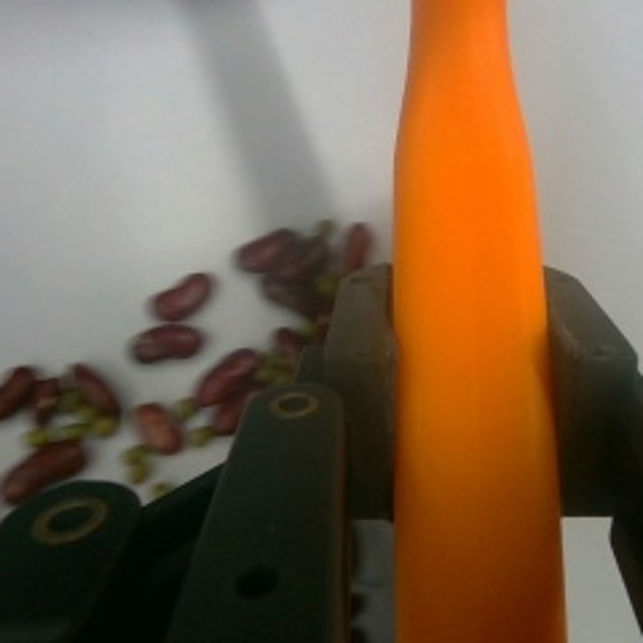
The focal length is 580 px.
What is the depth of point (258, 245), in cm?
14.2
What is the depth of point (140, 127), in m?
0.14
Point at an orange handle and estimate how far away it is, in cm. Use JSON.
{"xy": [478, 467], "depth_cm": 7.0}
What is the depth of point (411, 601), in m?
0.07
